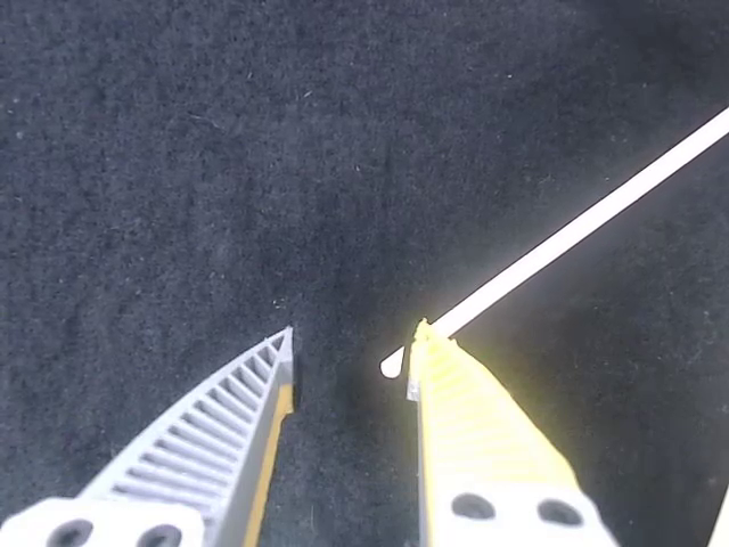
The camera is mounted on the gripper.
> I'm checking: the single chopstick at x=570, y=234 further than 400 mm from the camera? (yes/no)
No.
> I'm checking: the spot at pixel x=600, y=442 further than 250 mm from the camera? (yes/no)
No.
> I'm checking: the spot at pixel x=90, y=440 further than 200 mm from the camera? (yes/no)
No.
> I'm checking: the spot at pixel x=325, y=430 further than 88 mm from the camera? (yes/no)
Yes.
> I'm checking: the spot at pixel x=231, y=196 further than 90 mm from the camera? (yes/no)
Yes.
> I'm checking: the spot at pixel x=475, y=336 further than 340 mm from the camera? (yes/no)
No.
